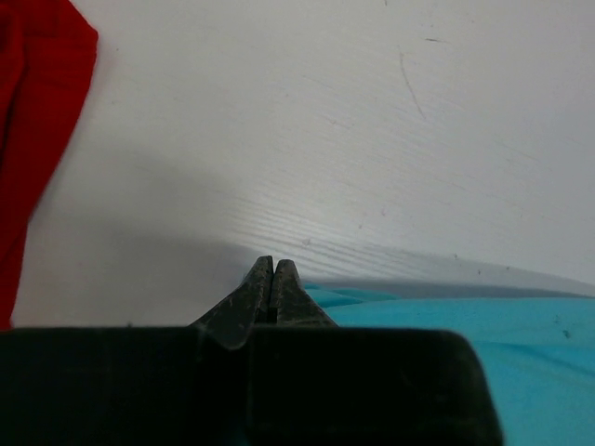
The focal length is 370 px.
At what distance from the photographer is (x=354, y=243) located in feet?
0.668

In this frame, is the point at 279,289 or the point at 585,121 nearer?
the point at 279,289

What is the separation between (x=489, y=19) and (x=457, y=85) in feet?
0.161

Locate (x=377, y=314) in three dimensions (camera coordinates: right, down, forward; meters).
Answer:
(0.047, 0.047, 0.196)

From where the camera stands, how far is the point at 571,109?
0.766 ft

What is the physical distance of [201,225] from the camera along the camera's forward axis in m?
0.188

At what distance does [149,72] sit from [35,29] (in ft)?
0.164

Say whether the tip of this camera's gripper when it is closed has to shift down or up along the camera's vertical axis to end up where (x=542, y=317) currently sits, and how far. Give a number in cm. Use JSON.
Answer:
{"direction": "down", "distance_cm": 3.7}

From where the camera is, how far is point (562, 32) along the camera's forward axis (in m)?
0.233

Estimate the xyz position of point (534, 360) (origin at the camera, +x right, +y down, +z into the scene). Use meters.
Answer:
(0.150, 0.083, 0.223)

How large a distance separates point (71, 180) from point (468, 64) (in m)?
0.232

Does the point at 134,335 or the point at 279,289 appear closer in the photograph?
the point at 134,335

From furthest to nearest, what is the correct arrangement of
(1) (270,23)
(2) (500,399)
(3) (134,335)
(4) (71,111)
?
(2) (500,399) → (1) (270,23) → (4) (71,111) → (3) (134,335)

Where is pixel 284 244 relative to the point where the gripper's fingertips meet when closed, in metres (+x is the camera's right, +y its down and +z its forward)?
(0.002, -0.007, 0.047)

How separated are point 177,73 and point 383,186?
0.413 feet

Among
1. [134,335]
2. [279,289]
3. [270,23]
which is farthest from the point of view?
[270,23]

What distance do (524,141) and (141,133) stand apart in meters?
0.226

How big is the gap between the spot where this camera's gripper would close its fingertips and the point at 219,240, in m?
0.052

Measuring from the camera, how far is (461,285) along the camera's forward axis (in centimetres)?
21.6

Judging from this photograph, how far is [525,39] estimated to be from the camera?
0.227 metres

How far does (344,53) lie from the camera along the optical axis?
0.670 ft

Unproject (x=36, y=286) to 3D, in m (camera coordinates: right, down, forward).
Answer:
(-0.121, 0.029, 0.172)

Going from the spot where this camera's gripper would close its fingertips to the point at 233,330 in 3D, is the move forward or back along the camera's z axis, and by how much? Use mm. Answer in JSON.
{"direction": "back", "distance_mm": 72}

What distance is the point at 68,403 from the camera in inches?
1.21

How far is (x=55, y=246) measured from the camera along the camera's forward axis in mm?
174

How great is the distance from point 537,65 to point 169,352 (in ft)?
0.924
